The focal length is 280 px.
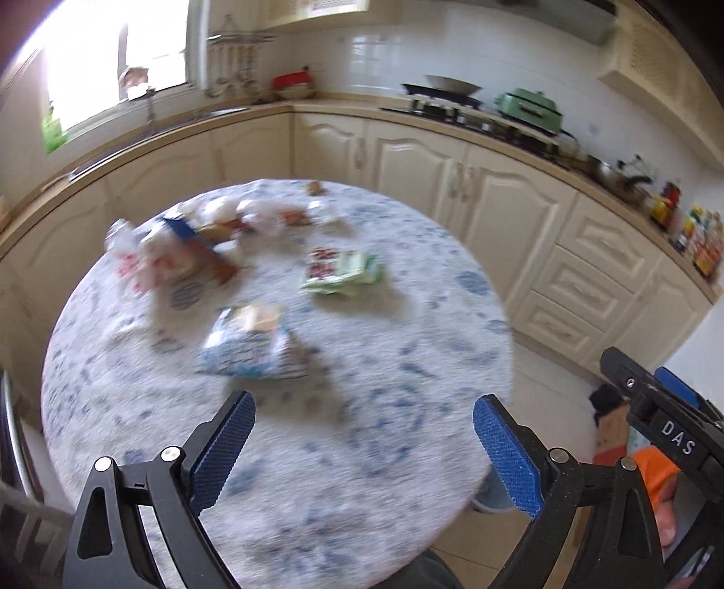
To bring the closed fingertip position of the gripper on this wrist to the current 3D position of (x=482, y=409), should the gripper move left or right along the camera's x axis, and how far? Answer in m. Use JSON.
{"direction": "right", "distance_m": 0.051}

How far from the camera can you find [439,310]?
27.5cm

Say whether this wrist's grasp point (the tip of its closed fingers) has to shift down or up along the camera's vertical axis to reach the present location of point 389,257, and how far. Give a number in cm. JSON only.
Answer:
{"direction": "up", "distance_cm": 10.5}

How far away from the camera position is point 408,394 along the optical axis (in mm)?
211

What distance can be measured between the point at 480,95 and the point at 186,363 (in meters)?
1.561

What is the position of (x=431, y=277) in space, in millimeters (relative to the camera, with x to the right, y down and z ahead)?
(78, -45, 309)

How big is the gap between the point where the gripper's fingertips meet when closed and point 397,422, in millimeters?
81

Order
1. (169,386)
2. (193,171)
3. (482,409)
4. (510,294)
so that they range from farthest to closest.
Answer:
(510,294), (193,171), (169,386), (482,409)

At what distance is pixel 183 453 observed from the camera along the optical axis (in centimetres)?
6.5

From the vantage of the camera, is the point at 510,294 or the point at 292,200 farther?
the point at 510,294

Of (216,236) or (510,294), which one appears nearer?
(216,236)

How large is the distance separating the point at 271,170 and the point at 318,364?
1.193m

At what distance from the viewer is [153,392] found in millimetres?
177

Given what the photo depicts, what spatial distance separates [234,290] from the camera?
0.884 feet

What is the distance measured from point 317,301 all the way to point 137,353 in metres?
0.186

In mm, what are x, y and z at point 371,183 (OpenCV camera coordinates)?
(39, -558, 1092)

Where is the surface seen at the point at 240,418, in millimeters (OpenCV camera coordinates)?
(-48, 40, 98)

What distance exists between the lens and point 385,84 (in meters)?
1.194

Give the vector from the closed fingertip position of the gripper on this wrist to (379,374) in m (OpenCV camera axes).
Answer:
(0.014, 0.011, 0.091)

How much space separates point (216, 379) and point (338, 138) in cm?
114.3

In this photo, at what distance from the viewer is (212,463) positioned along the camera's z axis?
0.070 m

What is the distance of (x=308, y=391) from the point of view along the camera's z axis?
206 mm

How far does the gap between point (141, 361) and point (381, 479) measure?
224 mm

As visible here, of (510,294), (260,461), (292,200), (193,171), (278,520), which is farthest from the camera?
(510,294)

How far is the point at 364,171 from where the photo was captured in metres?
1.068

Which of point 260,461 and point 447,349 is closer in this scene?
point 260,461

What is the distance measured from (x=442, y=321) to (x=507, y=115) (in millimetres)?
975
